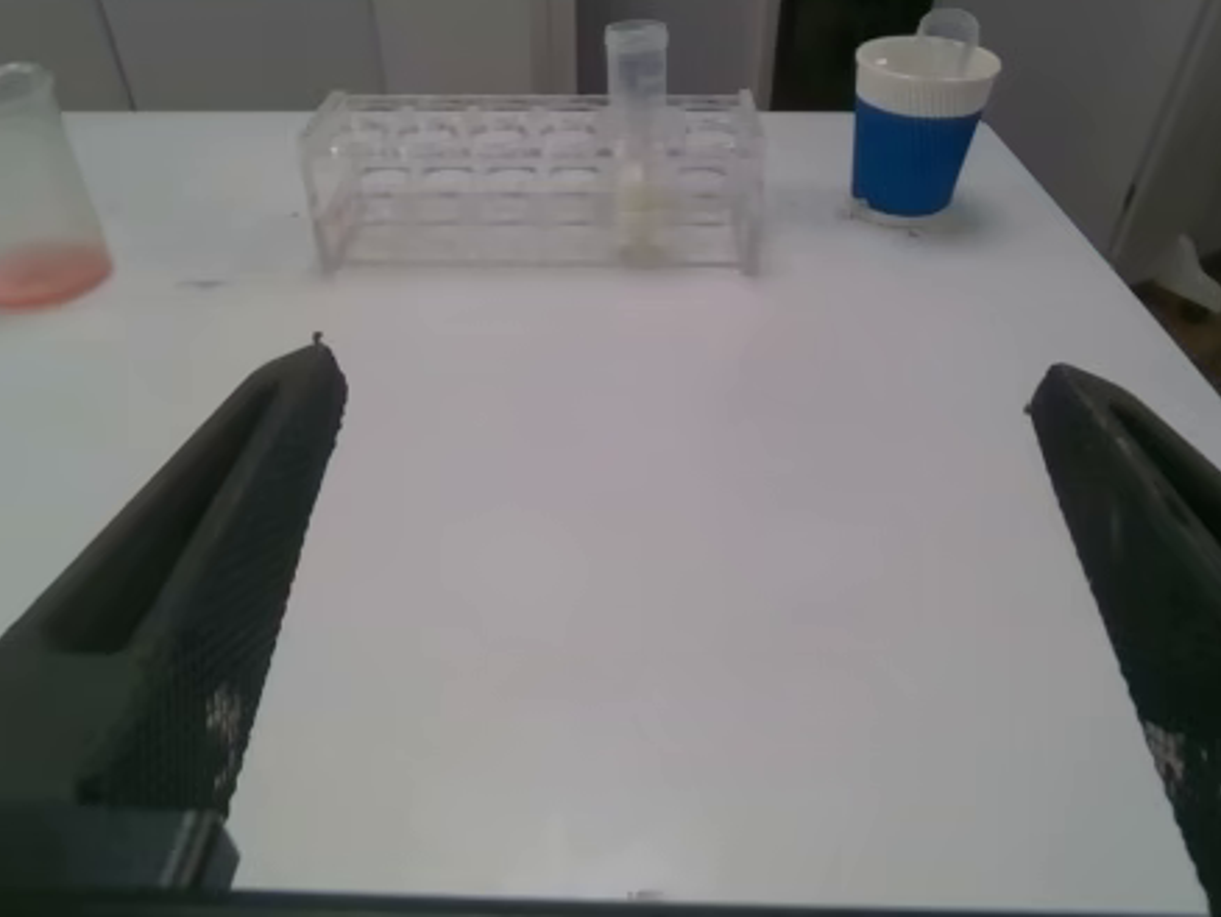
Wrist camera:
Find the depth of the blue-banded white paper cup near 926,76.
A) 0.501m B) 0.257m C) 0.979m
A
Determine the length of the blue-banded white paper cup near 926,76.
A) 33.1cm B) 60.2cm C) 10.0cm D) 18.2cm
C
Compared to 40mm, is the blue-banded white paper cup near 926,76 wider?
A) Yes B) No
A
